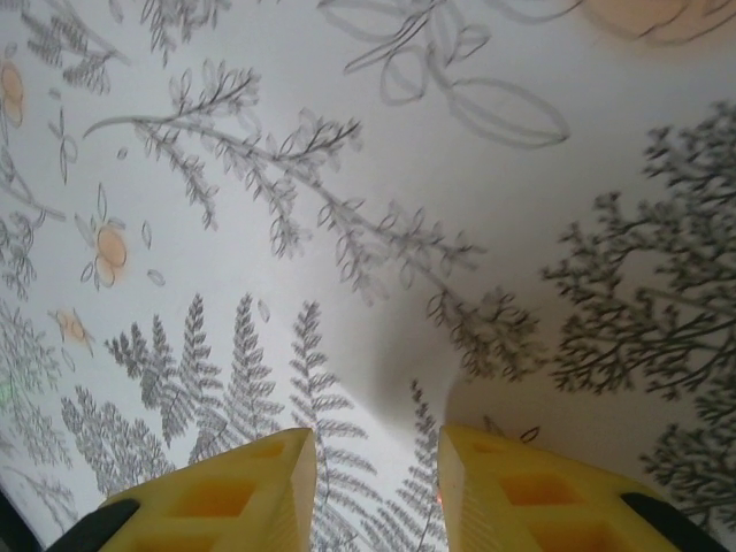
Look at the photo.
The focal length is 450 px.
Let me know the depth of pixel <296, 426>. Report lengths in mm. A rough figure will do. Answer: About 117 mm from the camera.
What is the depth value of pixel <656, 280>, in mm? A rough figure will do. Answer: Roughly 69 mm.
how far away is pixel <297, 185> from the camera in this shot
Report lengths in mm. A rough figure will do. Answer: That's 96 mm.
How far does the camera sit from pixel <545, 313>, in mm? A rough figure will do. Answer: Looks like 79 mm.
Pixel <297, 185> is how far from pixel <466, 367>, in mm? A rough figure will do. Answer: Around 51 mm, point to point.
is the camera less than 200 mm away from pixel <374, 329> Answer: yes
